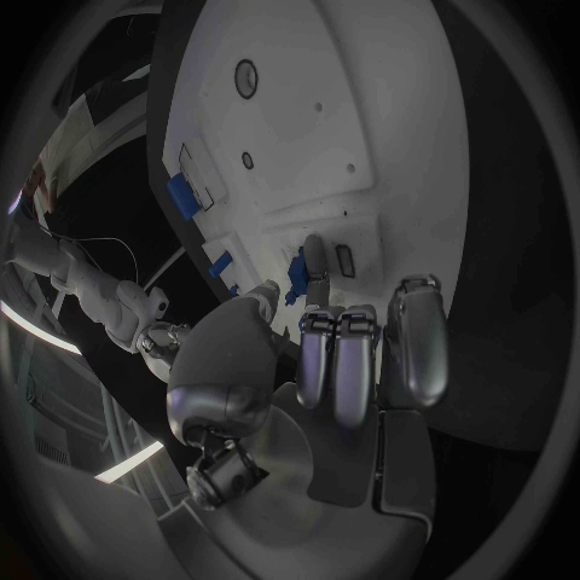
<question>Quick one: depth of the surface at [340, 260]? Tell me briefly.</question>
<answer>The z-distance from the camera to the surface at [340, 260] is 121 mm.</answer>
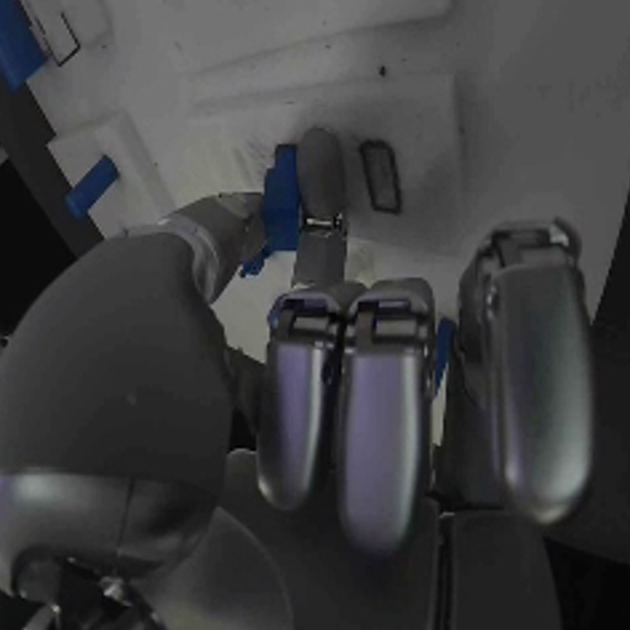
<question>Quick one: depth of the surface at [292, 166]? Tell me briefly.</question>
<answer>The z-distance from the camera to the surface at [292, 166] is 124 mm.</answer>
